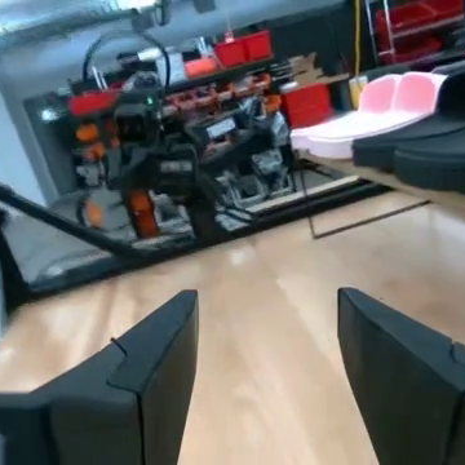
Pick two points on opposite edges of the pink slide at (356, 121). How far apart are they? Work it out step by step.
Physical span ≈ 15.6 cm
Endpoints: (307, 149), (442, 75)
Apparent span = sqrt((442 - 307)^2 + (149 - 75)^2) = 154 px
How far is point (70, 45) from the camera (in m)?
5.003
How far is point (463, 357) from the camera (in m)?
0.067
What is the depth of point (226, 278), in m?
0.621
